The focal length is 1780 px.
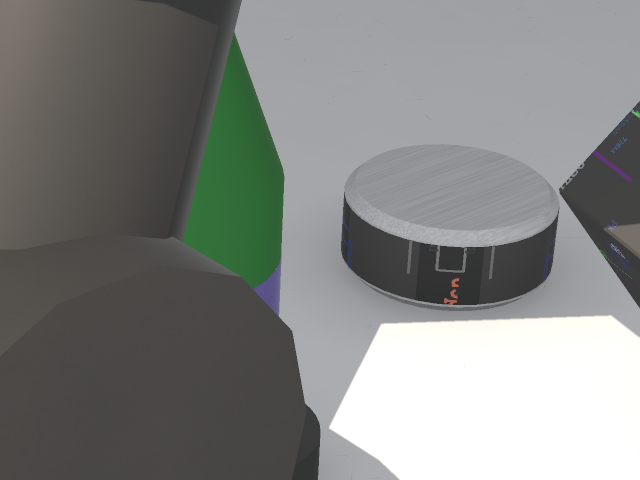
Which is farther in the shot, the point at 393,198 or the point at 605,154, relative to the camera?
the point at 393,198

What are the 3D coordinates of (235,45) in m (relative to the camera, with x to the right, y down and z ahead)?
(-0.021, -0.049, 0.444)

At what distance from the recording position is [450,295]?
2.216 feet

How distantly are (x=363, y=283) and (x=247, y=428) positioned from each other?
15.65 inches

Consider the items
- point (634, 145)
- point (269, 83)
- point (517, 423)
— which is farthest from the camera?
point (269, 83)

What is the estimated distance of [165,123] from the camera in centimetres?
28.3

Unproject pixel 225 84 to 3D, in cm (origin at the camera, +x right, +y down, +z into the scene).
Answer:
(-2.3, -3.8, 43.9)

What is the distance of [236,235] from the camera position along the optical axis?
44.6 centimetres

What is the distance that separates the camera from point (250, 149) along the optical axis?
446mm

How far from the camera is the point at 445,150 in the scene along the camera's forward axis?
73.0cm

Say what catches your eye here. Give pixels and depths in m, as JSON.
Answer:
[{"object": "can", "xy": [449, 227], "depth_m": 0.669}]

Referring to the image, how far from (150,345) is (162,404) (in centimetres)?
1.2

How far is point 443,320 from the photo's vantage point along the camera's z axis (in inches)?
26.64

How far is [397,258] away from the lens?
0.68 meters

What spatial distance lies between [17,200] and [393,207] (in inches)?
16.33

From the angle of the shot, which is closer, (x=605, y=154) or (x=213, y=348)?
(x=213, y=348)

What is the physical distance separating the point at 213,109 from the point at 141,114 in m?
0.03

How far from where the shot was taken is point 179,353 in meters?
0.28
